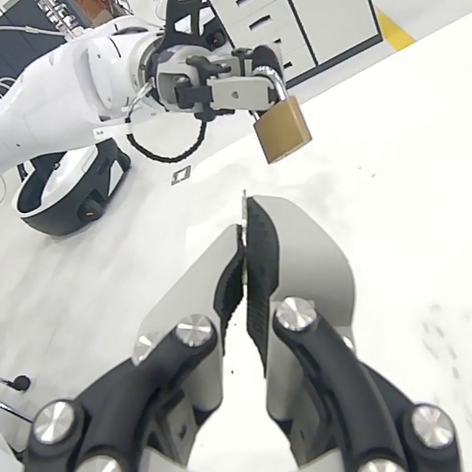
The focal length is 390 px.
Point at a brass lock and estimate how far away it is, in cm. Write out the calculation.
Position in the image: (280, 130)
Endpoints: (270, 108), (293, 152)
Apparent size = √((293 - 270)² + (152 - 108)²) = 50 px
Actual size ≈ 3.4 cm
Depth = focal length × actual size / apparent size = 390 × 3.4 / 50 = 26.5 cm
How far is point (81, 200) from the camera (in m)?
2.173
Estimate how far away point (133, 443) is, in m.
0.065
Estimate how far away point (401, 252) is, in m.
0.331
